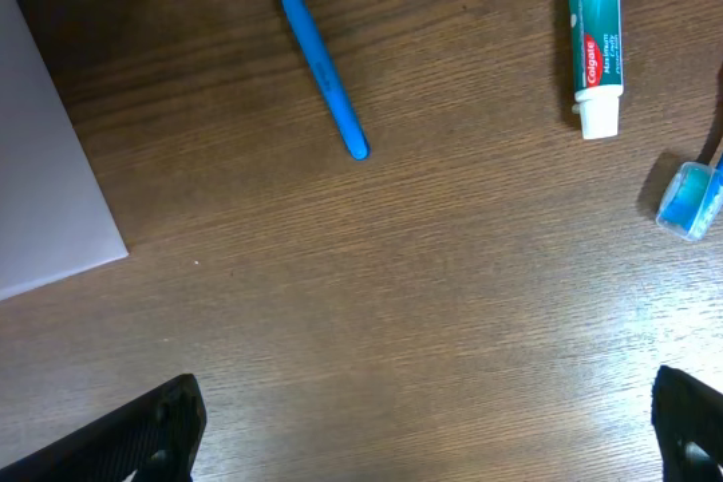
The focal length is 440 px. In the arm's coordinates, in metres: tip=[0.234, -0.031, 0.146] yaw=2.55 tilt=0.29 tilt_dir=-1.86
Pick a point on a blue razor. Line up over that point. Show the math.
Blue razor: at (315, 52)
Where the gripper would land: (436, 258)
Gap right in the image ≈ -0.063 m
Gap up in the image ≈ 0.108 m
Image right, in the arm's axes = (cos(yaw), sin(yaw)) = (cos(2.55), sin(2.55)) = (-0.830, 0.558)
Image up, in the arm's axes = (-sin(yaw), cos(yaw)) = (-0.558, -0.830)
Move = gap right × image right + gap up × image up = -0.063 × (-0.830, 0.558) + 0.108 × (-0.558, -0.830) = (-0.008, -0.125) m
Goal = tip + move = (0.234, -0.031) + (-0.008, -0.125) = (0.226, -0.156) m
Length of the move = √((-0.008)² + (-0.125)²) = 0.125 m
Already lined up (within 0.02 m)? 0.125 ≥ 0.02, so no
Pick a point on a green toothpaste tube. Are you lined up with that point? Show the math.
Green toothpaste tube: at (600, 68)
Where the gripper would land: (436, 258)
Gap right in the image ≈ 0.077 m
Gap up in the image ≈ 0.097 m
Image right, in the arm's axes = (cos(yaw), sin(yaw)) = (cos(2.55), sin(2.55)) = (-0.830, 0.558)
Image up, in the arm's axes = (-sin(yaw), cos(yaw)) = (-0.558, -0.830)
Move = gap right × image right + gap up × image up = 0.077 × (-0.830, 0.558) + 0.097 × (-0.558, -0.830) = (-0.118, -0.038) m
Goal = tip + move = (0.234, -0.031) + (-0.118, -0.038) = (0.116, -0.069) m
Length of the move = √((-0.118)² + (-0.038)²) = 0.124 m
Lined up (within 0.02 m)? 0.124 ≥ 0.02, so no
